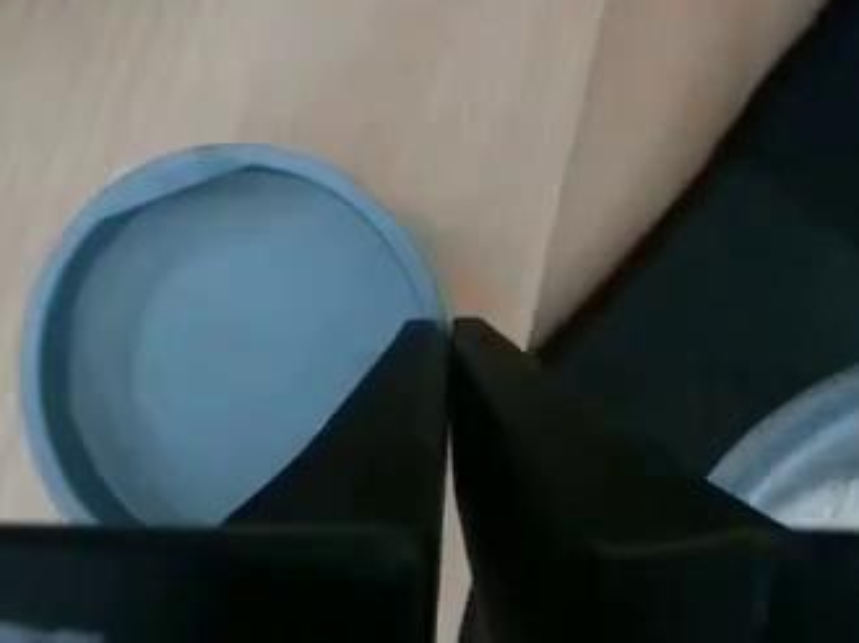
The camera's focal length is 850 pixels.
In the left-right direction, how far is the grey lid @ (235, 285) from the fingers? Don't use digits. Thirty-one millimetres to the left
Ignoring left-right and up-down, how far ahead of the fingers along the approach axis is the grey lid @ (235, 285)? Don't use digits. Twenty-nine millimetres
